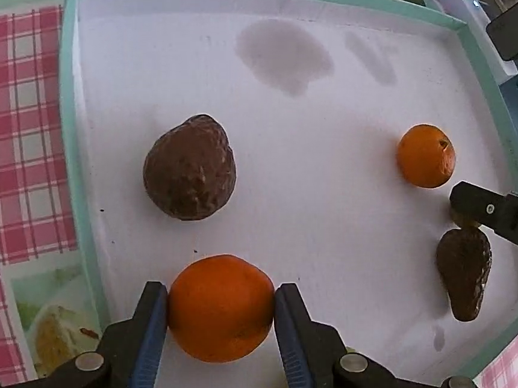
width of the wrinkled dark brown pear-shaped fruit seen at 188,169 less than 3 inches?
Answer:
Yes.
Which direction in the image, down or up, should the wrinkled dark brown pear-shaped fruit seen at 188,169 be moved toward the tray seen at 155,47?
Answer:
Up.
